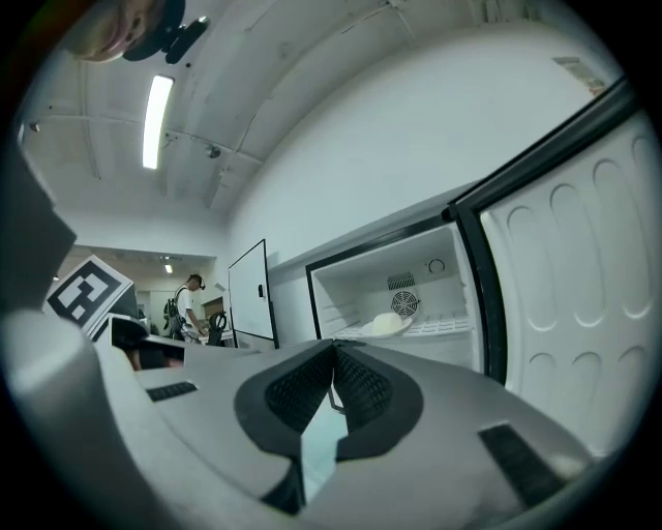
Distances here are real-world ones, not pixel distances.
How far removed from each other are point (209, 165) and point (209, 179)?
0.359 meters

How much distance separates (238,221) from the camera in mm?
2356

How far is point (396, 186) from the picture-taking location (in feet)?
2.519

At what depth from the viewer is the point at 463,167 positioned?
1.790 ft

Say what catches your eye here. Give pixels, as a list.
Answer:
- ceiling tube (158, 121)

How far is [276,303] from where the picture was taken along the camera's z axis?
1.711 meters

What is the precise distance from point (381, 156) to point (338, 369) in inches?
42.03

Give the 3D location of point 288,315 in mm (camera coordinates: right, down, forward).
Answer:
(-462, 545, 1556)

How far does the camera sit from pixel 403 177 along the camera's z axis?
0.742m

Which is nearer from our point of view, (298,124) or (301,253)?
(301,253)

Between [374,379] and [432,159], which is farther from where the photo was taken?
[432,159]

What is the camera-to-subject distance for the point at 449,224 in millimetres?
234

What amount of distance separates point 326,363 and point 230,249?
310.2 centimetres

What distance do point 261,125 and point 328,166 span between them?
49.43 inches

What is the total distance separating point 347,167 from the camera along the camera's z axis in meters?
0.985

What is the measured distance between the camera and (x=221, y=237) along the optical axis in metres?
2.765

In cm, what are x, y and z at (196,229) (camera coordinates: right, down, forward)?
(-261.2, -65.0, 240.2)

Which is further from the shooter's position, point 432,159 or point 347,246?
point 347,246
